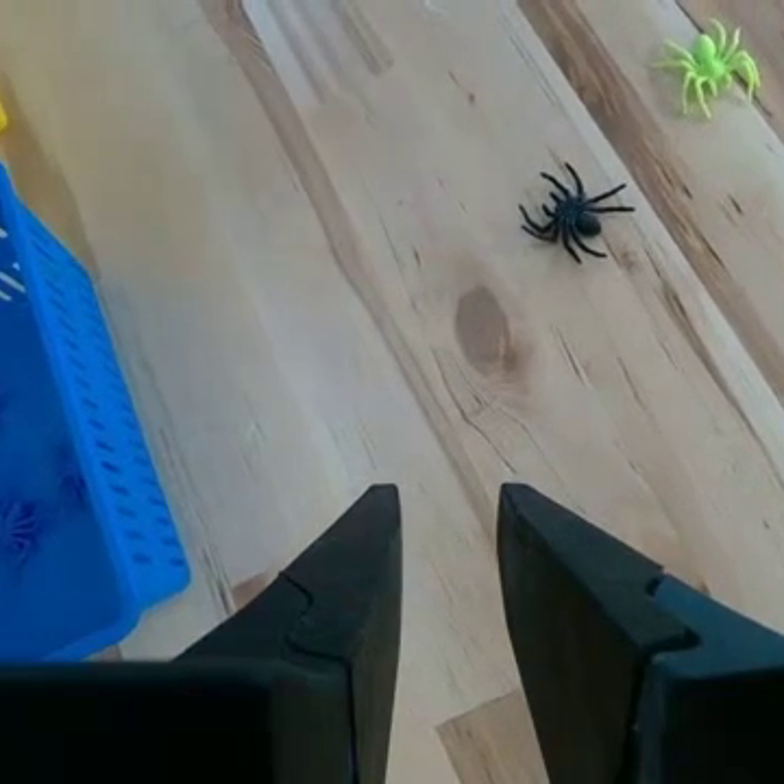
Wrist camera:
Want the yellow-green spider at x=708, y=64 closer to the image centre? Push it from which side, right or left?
Right.
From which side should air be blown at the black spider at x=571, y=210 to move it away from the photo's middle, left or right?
Left.
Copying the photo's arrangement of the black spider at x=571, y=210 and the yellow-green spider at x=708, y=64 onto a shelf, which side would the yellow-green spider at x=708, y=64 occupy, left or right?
Right.
